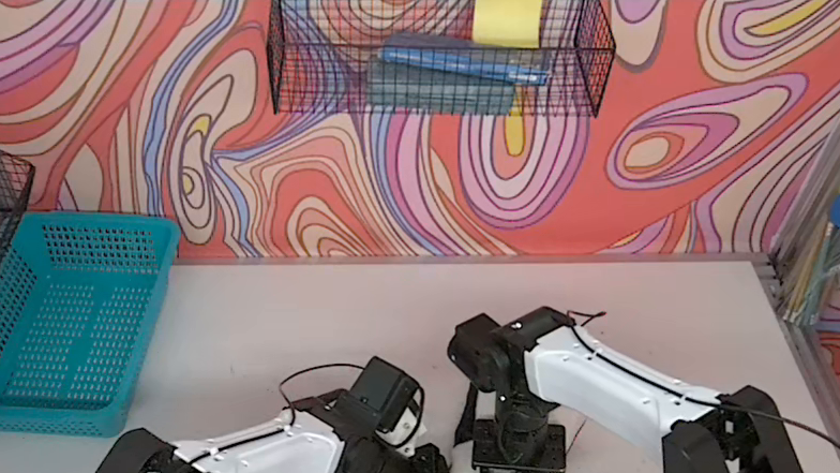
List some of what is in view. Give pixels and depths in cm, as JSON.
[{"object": "teal plastic basket", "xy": [59, 341], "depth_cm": 112.9}, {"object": "blue pen in basket", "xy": [437, 60], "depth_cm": 89.4}, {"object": "yellow sticky note pad", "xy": [504, 15], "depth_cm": 90.9}]
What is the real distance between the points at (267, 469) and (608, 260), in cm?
83.4
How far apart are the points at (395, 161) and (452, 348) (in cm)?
38.6
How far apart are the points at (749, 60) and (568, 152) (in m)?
0.252
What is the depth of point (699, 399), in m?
0.594
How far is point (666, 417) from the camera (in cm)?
58.6
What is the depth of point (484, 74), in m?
0.911
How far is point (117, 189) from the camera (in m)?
1.159
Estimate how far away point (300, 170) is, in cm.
113.7
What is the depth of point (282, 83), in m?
0.906
